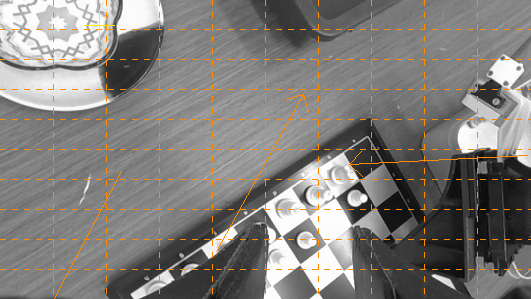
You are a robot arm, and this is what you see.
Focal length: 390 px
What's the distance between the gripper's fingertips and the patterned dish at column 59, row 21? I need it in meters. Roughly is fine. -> 0.29
